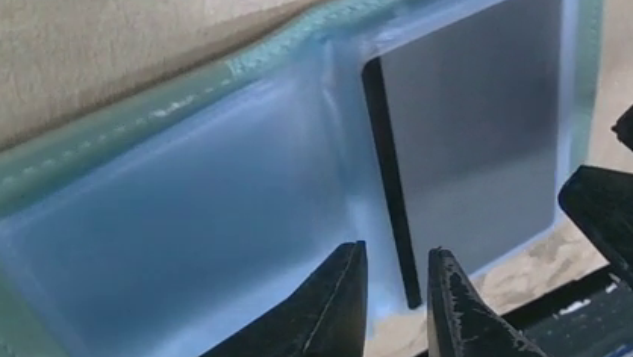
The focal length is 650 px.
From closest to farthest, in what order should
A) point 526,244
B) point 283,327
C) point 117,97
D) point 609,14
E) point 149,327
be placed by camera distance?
point 283,327
point 117,97
point 149,327
point 609,14
point 526,244

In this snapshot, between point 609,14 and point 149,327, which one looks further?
point 609,14

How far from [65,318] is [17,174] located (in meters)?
0.034

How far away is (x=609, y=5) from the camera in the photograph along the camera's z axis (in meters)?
0.173

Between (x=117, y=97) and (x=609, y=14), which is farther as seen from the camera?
(x=609, y=14)

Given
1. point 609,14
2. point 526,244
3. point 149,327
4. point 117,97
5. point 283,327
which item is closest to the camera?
point 283,327

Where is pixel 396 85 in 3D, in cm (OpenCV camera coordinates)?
(1.8, -2.0, 14.1)

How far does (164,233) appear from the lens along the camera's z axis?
0.451ft

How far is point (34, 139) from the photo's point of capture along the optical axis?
120 mm

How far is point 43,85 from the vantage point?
0.381ft

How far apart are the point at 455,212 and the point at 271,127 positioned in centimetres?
6.2

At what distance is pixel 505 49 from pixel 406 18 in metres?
0.029

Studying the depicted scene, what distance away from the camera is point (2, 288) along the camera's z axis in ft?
0.422

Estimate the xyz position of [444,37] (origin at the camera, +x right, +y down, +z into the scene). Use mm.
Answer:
(28, -31, 140)

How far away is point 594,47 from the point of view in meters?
0.178

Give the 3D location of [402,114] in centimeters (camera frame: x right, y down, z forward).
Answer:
(2.0, -1.5, 14.6)

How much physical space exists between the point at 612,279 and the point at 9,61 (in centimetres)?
25.8

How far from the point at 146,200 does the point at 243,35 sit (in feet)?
0.120

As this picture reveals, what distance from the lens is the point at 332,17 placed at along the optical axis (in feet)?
0.428

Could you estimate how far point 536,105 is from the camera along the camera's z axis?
0.165 meters

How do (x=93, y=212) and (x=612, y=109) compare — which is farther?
(x=612, y=109)

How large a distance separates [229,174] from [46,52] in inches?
1.59

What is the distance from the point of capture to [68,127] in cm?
12.1
